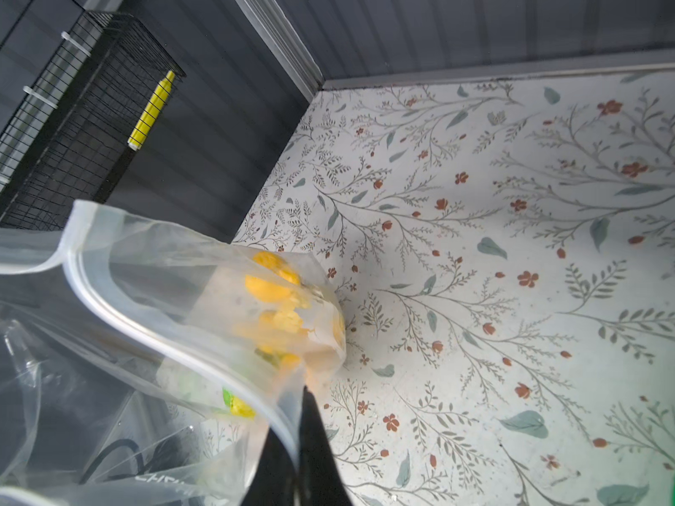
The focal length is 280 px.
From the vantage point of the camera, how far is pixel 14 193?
360 millimetres

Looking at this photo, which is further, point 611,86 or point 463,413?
point 611,86

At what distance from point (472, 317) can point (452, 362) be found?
0.163 feet

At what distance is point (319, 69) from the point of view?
0.660m

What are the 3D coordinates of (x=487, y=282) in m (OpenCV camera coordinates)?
(0.158, 0.029, 0.336)

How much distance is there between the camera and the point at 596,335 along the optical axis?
281mm

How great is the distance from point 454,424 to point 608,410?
0.377ft

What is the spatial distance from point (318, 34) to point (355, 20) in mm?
102

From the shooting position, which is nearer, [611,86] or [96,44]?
[611,86]

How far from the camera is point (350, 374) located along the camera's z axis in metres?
0.371

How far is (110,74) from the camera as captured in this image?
1.329ft

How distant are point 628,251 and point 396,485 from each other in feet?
0.974

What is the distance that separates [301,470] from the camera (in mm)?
63

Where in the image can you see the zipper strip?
[127,315]

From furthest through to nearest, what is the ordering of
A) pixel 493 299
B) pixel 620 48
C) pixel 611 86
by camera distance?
pixel 620 48 > pixel 611 86 > pixel 493 299

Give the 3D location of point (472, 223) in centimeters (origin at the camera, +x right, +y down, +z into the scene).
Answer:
(15.7, -3.4, 36.7)

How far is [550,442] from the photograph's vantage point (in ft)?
0.881

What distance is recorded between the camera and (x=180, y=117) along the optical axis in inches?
20.04
